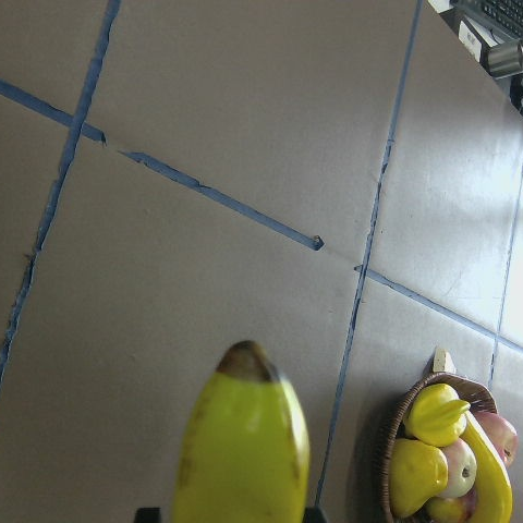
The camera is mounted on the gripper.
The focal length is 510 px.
<question>What width must the gripper clear to close on the starfruit at (437,420) (inches)?</question>
<answer>Probably around 2.8 inches.</answer>
<question>Which one is less deep in the scene, the banana at (245,446) or the starfruit at (437,420)?</question>
<answer>I'd say the banana.</answer>
<question>the depth at the pink apple at (502,435) (inches)?</question>
<answer>The pink apple at (502,435) sits about 27.2 inches away.</answer>
